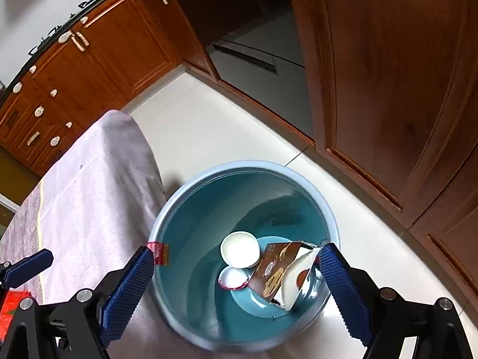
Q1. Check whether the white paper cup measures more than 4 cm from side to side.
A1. yes

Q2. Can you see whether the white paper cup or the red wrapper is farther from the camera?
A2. white paper cup

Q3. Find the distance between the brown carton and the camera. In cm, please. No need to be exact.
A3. 33

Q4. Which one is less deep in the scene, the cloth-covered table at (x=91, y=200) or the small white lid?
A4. cloth-covered table

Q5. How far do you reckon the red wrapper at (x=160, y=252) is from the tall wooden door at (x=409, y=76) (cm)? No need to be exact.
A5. 43

